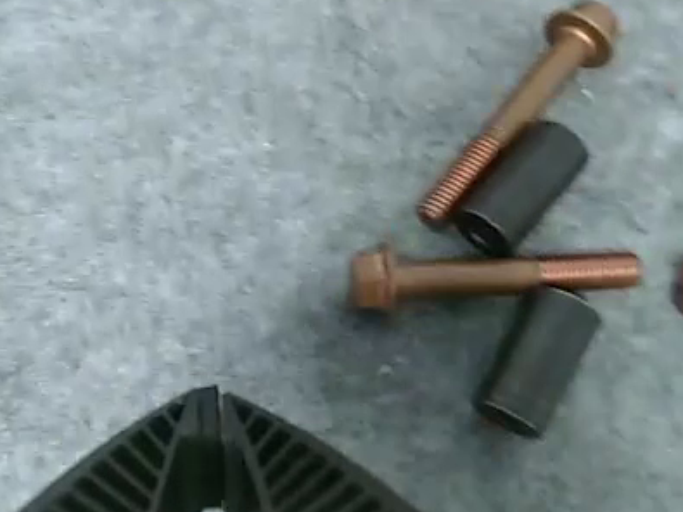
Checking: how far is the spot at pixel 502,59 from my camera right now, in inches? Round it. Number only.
9
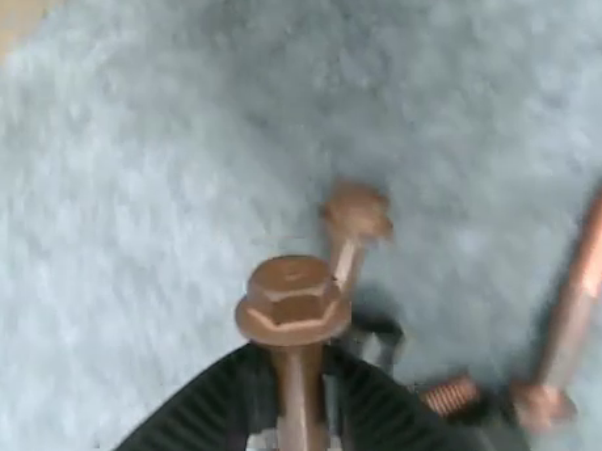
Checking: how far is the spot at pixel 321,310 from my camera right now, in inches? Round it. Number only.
4
